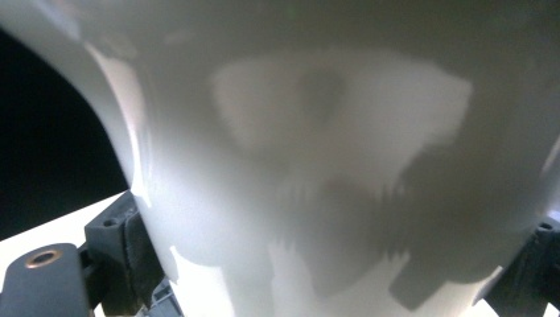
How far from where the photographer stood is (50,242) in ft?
1.271

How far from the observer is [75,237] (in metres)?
0.397

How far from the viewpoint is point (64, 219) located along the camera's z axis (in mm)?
431

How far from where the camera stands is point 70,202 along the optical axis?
0.460 m

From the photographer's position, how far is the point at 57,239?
0.393 meters

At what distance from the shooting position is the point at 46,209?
0.441m

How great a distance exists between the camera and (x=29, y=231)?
41.1cm
